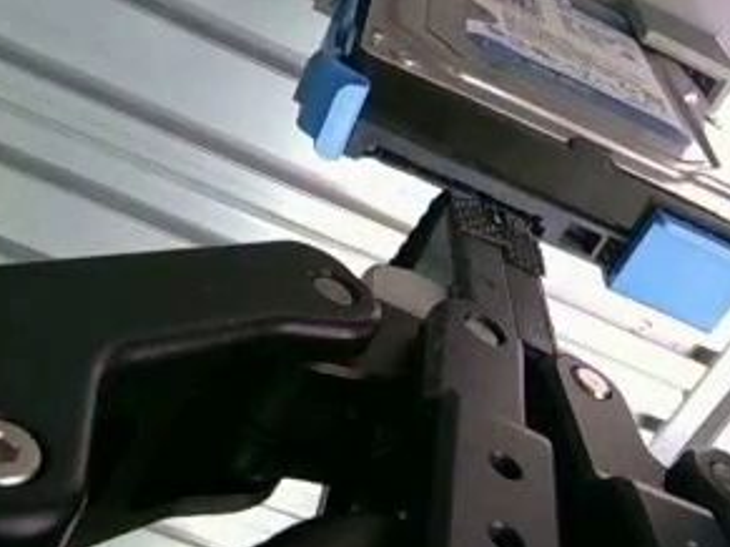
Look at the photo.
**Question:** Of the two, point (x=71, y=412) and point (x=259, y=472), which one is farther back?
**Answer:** Point (x=259, y=472)

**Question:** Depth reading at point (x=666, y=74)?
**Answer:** 28.4 cm

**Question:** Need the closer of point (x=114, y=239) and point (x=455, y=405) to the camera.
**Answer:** Point (x=455, y=405)

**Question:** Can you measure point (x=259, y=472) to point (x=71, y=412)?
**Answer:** 3.3 cm

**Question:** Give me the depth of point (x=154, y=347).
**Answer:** 9.0 cm

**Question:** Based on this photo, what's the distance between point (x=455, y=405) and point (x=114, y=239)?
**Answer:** 32.1 cm

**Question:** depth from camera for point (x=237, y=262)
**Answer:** 10.8 cm

